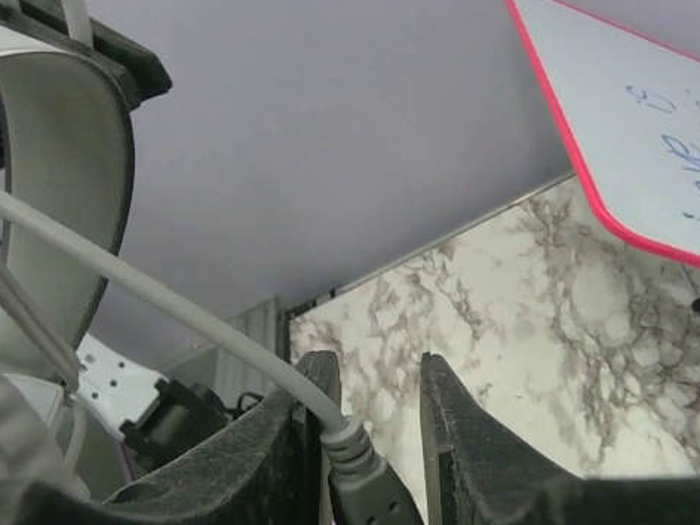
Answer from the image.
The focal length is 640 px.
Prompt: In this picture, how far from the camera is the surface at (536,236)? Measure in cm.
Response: 72.4 centimeters.

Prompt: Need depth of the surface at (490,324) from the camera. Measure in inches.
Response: 26.1 inches.

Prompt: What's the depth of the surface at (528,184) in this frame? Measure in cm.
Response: 83.6 centimeters.

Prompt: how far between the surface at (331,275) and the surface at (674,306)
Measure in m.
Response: 0.462 meters.

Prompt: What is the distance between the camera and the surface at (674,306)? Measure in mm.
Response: 557 millimeters.

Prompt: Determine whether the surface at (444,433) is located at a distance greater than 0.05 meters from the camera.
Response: Yep.

